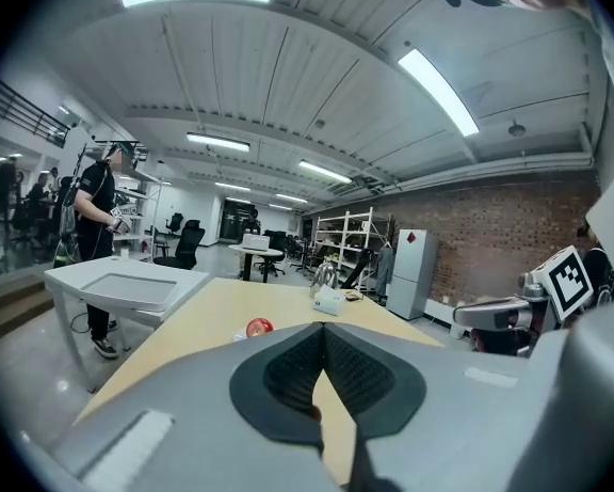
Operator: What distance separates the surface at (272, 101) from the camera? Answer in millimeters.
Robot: about 1758 mm
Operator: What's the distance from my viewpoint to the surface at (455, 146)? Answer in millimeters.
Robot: about 1645 mm
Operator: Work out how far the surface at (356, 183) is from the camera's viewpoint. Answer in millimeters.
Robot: about 3654 mm
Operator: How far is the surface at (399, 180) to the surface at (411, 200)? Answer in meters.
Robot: about 0.66 m
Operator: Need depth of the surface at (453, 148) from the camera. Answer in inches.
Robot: about 67 in
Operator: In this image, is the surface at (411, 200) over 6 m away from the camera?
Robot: no
